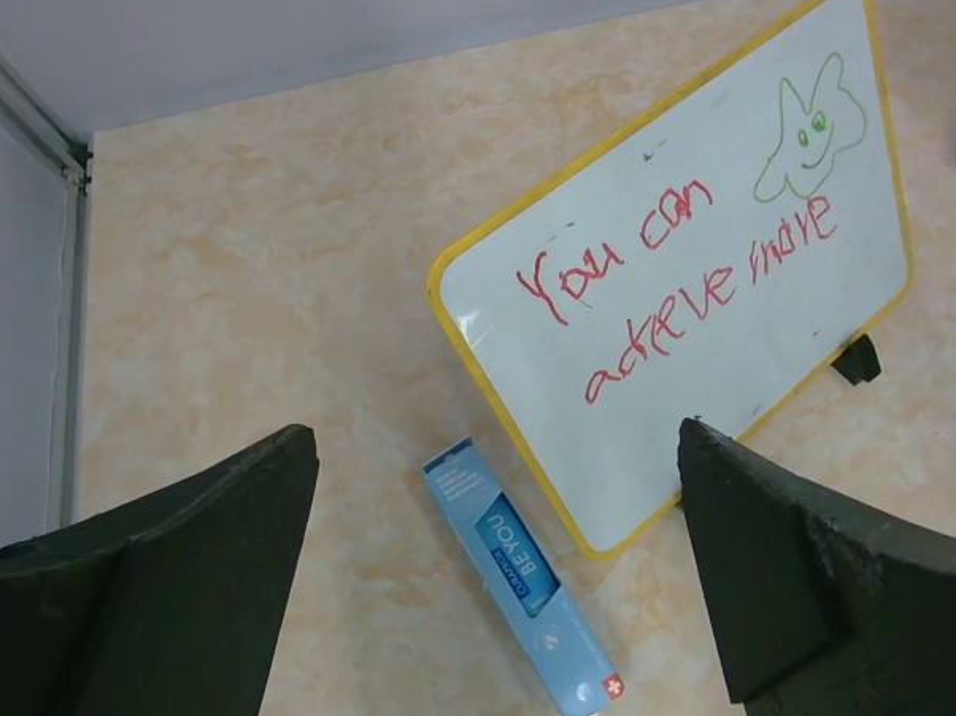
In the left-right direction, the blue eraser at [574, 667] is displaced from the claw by 4.5 cm to the right.
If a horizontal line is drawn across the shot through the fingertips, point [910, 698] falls below it.
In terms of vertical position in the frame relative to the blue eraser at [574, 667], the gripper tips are further up.
